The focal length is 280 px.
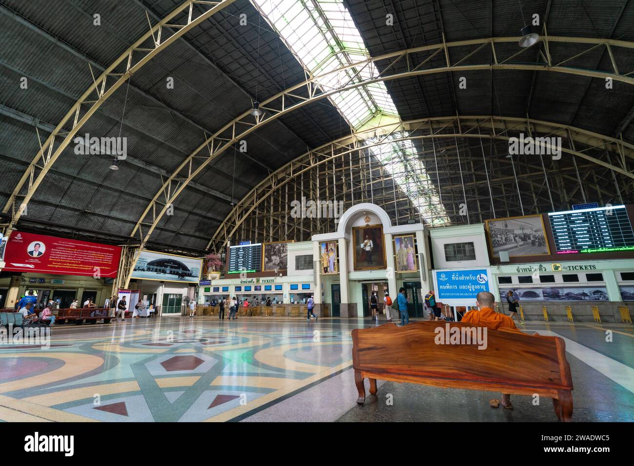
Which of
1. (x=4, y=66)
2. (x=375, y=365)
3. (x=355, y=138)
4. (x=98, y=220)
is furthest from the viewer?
(x=355, y=138)

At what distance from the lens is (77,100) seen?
663 inches

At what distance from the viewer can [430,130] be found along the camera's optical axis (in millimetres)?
26016

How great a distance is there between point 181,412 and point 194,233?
30.4 m

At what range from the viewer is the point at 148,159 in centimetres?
2288

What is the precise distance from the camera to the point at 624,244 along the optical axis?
15.5 metres

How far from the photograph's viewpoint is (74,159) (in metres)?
19.8

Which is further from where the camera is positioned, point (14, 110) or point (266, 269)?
point (266, 269)

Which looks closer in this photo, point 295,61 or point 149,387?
point 149,387

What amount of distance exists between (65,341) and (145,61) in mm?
14029

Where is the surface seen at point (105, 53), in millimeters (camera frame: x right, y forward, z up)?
(-11908, 15859, 10085)

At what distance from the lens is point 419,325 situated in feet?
9.08

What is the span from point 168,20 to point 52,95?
818 centimetres

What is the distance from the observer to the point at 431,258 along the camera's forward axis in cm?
1984

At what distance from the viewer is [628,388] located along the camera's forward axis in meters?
3.22

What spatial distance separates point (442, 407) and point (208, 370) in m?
3.59

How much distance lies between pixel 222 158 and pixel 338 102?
1200 cm

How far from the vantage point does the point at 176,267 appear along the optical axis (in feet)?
95.9

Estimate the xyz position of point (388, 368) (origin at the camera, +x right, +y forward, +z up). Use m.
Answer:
(0.72, 2.81, -1.35)

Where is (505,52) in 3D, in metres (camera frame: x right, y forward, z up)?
(10.69, 16.00, 10.26)

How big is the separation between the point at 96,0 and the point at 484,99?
80.0 ft

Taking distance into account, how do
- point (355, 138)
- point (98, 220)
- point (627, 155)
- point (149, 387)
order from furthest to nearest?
point (355, 138) → point (98, 220) → point (627, 155) → point (149, 387)

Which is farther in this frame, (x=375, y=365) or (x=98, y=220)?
(x=98, y=220)
